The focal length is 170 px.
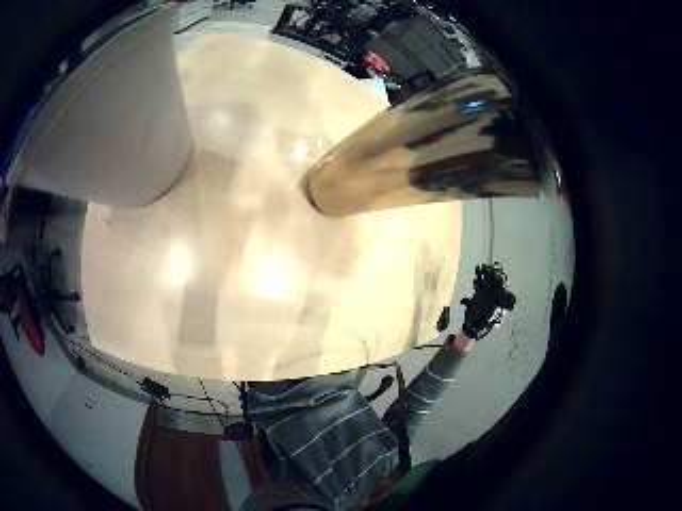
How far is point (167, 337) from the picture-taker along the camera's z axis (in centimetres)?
23.2

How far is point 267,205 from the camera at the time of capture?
327 mm

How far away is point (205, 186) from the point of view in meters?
0.282

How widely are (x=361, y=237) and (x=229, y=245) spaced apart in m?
0.311

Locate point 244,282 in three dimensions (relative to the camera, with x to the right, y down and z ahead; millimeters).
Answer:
(-89, 40, 299)

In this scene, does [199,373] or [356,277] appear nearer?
[199,373]

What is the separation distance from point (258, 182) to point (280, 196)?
0.055 meters

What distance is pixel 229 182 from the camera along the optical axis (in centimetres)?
30.0

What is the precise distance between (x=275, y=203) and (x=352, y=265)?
231 mm

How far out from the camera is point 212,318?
0.885ft

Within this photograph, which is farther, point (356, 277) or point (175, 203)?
point (356, 277)

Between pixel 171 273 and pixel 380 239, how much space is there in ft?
1.612

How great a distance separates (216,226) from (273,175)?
16.1 cm

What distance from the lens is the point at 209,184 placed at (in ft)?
0.935

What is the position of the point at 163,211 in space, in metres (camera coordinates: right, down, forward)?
(-0.236, -0.089, 0.247)

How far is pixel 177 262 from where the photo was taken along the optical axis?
0.839 ft

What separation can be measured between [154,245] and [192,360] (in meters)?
0.220

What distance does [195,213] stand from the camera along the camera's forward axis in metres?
0.272

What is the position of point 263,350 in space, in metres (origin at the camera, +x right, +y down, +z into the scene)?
(-0.057, 0.177, 0.298)

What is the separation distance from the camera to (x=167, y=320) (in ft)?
0.778
